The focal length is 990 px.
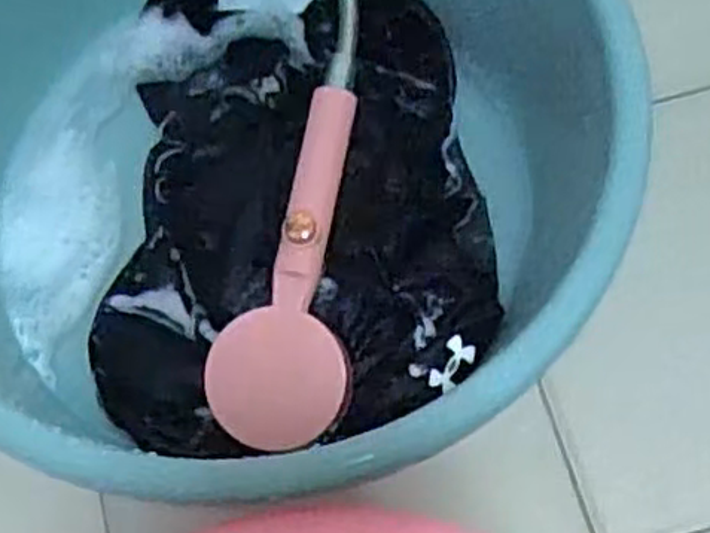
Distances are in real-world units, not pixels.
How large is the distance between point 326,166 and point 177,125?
0.458 feet

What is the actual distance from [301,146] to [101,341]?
7.37 inches

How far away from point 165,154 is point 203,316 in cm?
12.7

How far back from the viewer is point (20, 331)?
657 mm

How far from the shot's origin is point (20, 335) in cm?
65.4

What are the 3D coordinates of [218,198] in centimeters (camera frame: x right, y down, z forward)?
(-9.4, -4.6, 67.6)

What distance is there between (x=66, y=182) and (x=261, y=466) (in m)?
0.308

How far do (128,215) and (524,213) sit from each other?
27.7cm

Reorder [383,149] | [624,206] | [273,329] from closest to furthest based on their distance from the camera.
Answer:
[624,206], [273,329], [383,149]

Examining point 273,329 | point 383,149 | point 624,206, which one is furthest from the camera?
point 383,149

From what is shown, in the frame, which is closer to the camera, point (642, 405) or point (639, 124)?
point (639, 124)

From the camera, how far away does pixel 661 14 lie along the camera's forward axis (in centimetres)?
83.3

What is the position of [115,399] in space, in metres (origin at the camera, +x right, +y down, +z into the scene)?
(-0.157, 0.087, 0.639)

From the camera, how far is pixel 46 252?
0.678 metres

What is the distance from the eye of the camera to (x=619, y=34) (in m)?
0.556

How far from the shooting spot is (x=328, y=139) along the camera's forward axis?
25.38 inches

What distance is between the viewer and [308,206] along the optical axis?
0.629 metres

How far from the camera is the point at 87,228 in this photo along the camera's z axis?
0.692 meters

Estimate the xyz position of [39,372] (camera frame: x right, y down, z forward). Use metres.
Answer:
(-0.209, 0.070, 0.646)

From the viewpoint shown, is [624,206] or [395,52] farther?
[395,52]

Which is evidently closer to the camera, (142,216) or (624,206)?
(624,206)

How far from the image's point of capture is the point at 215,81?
729mm

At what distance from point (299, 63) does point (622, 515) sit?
0.384 meters
